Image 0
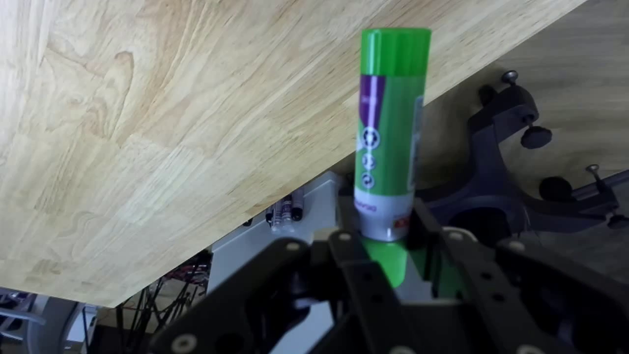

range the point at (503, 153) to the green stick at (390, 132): 63.1 inches.
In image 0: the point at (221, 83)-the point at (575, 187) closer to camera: The point at (221, 83).
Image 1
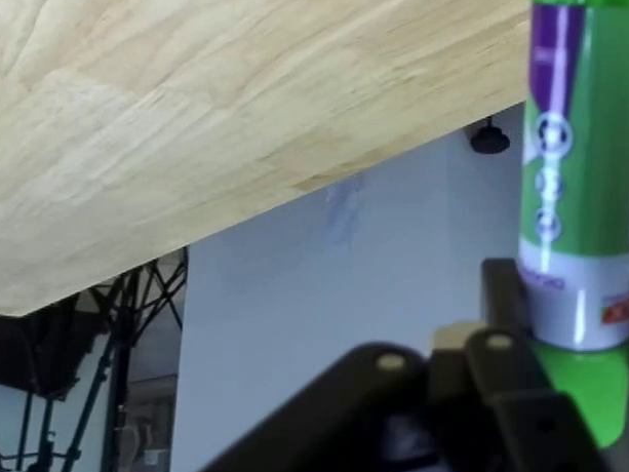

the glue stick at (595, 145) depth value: 5.1 inches.
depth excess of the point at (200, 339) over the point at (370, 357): 81.6 inches.
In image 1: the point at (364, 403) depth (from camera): 4.3 inches.
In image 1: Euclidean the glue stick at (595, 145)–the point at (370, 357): 2.2 inches.
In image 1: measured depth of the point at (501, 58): 15.9 inches.
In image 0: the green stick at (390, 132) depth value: 5.4 inches.
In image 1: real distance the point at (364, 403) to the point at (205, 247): 85.5 inches.
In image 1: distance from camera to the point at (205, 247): 88.9 inches.
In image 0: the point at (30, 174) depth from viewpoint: 19.7 inches.
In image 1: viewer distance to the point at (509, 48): 15.5 inches.
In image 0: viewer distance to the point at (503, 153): 60.7 inches.
